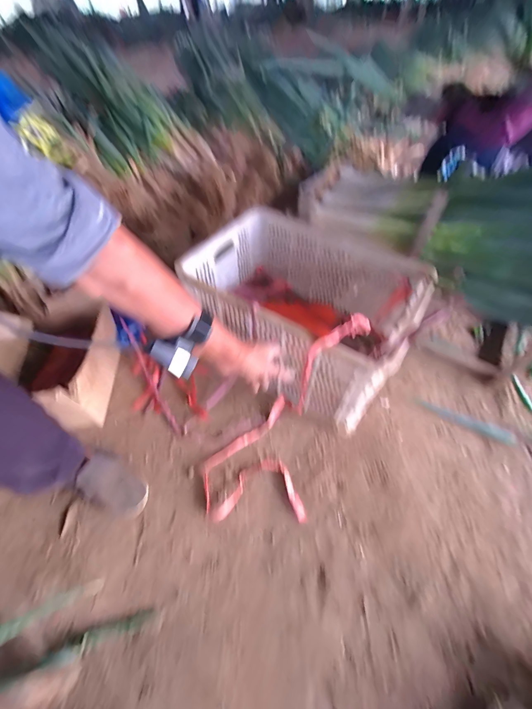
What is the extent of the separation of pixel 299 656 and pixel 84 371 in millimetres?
689

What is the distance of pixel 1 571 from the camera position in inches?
22.62

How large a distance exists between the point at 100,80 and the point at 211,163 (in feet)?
1.919

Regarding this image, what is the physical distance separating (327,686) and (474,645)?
276mm

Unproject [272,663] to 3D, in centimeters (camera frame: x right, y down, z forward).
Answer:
(1.2, 53.1, 51.0)

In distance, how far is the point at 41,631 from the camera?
1.716 feet

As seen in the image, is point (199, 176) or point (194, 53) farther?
point (194, 53)

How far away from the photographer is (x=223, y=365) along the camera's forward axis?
483 mm

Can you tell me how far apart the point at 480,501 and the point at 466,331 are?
56.3cm

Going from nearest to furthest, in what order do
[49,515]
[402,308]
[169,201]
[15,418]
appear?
[15,418]
[49,515]
[402,308]
[169,201]

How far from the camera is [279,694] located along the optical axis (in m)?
0.486

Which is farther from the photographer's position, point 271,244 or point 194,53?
point 194,53

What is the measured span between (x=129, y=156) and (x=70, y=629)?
1631 millimetres

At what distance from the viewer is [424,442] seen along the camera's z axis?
78.0 cm

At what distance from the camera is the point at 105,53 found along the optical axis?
147.5cm

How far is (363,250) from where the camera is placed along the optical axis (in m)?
0.817

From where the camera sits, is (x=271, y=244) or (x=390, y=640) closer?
(x=390, y=640)

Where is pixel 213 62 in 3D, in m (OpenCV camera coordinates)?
(-0.307, -1.701, 1.731)

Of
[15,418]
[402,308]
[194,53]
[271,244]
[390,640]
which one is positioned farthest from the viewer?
[194,53]

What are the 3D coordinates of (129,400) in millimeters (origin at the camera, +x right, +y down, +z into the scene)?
(-394, 132, 857)

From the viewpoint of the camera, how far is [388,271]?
2.555ft

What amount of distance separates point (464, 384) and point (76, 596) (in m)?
1.074

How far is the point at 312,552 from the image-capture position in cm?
61.4
